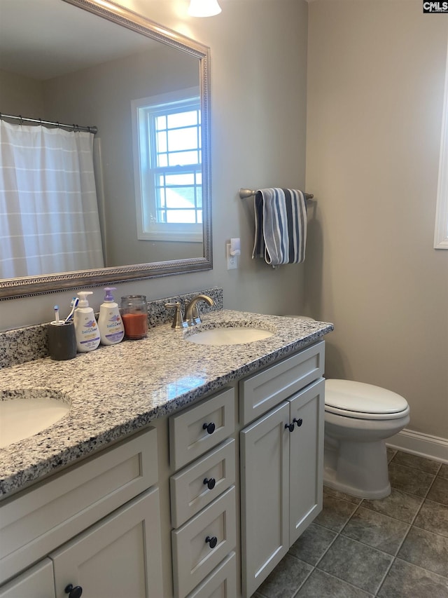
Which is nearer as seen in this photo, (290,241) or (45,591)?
(45,591)

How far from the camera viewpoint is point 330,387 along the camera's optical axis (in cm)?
229

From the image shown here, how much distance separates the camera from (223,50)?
1957 millimetres

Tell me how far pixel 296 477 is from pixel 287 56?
6.73 feet

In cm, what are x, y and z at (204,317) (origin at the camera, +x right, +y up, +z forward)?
(-8, -8, 189)

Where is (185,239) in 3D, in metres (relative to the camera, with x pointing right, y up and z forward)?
(-0.16, 0.25, 1.89)

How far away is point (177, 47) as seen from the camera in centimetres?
175

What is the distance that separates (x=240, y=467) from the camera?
135 cm

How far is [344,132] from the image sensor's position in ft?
8.23

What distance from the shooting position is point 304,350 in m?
1.63

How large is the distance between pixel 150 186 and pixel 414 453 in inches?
79.5

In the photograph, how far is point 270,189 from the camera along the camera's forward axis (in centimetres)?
221

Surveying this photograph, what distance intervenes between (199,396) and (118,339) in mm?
491

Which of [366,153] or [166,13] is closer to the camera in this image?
[166,13]

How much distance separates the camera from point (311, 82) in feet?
8.44

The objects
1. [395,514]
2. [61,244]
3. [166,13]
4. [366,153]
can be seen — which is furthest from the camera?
[366,153]

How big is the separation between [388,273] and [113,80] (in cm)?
169

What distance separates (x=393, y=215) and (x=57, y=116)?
175cm

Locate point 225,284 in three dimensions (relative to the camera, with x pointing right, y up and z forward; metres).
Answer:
(0.00, 0.07, 2.12)

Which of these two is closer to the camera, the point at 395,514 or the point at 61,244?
the point at 61,244

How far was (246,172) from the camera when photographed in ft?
7.09

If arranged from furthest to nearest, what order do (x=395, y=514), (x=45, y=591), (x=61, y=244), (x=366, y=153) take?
(x=366, y=153)
(x=395, y=514)
(x=61, y=244)
(x=45, y=591)

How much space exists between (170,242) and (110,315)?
0.48 meters
